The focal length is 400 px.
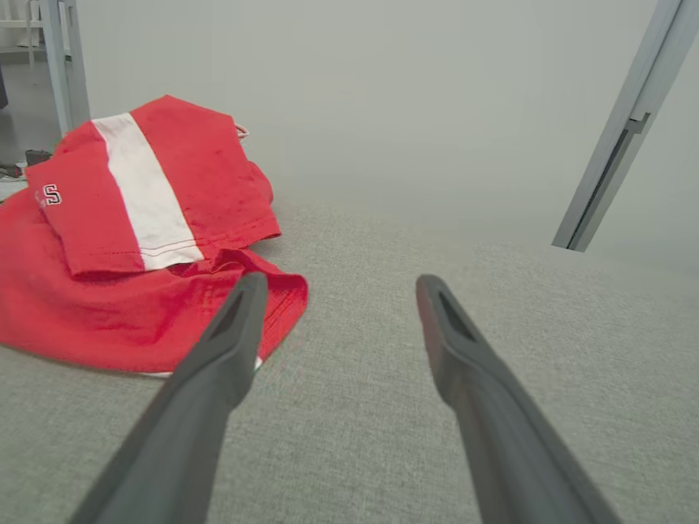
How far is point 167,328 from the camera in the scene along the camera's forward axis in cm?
24.7

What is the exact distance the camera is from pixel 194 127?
0.344m

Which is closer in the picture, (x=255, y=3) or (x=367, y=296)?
(x=367, y=296)

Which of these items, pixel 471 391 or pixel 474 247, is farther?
pixel 474 247

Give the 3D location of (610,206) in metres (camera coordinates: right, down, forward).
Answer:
(0.467, -0.099, 0.700)

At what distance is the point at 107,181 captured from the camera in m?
0.307

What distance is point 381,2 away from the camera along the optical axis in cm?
62.7

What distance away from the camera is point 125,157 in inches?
13.08

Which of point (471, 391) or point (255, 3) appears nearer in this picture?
point (471, 391)

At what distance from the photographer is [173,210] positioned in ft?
0.993

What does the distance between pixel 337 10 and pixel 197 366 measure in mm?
715

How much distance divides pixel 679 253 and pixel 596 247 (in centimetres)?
14.6

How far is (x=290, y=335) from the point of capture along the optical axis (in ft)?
0.853

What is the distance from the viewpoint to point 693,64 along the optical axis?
0.572 metres

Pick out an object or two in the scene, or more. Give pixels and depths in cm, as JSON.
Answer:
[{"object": "garment", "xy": [119, 253], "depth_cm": 26.6}]

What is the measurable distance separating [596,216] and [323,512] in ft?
2.415

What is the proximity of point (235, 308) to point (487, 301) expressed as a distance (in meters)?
0.263

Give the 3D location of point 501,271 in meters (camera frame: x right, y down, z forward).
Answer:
(0.139, 0.009, 0.364)
